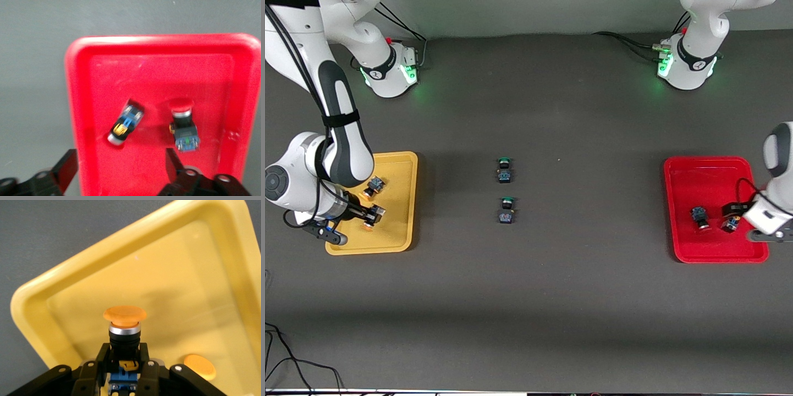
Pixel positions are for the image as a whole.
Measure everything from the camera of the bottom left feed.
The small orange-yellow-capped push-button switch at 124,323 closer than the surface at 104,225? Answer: yes
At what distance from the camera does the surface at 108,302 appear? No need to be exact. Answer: about 20cm
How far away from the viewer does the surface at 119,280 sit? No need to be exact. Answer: about 19cm
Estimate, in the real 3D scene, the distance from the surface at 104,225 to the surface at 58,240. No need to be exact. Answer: about 6cm
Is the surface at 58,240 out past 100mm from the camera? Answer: yes
